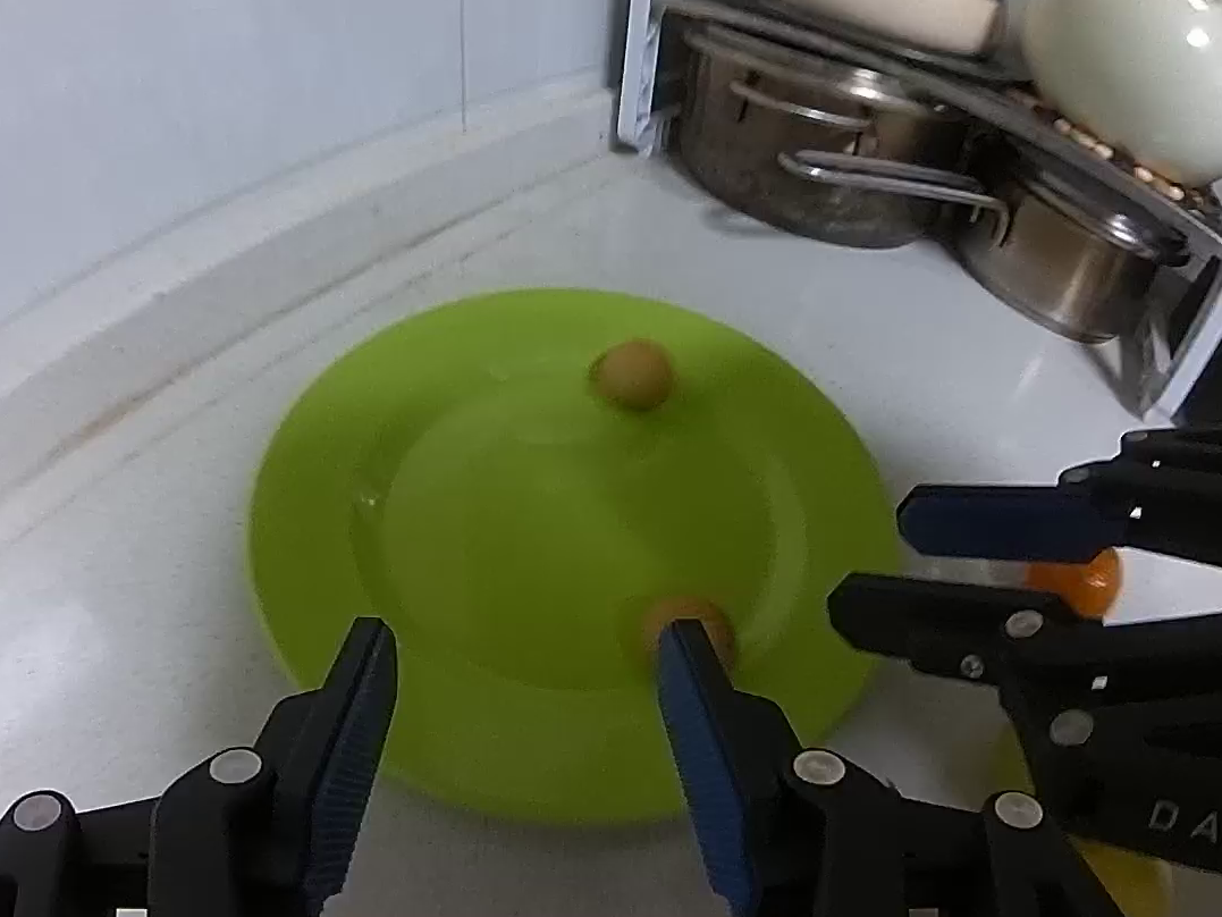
Treating the picture as a map oriented with south at the top, which is further south: the small round brown fruit at (632, 377) or the orange fruit at (1086, 587)?
A: the small round brown fruit B: the orange fruit
A
If the photo were cut vertically halfway between the small round brown fruit at (632, 377) and the orange fruit at (1086, 587), would the orange fruit at (1086, 587) be on the right or left piece?
A: right B: left
A
If a caption for this image read 'the small round brown fruit at (632, 377) is on the right, the orange fruit at (1086, 587) is on the left', would the caption contain an error?
A: yes B: no
A
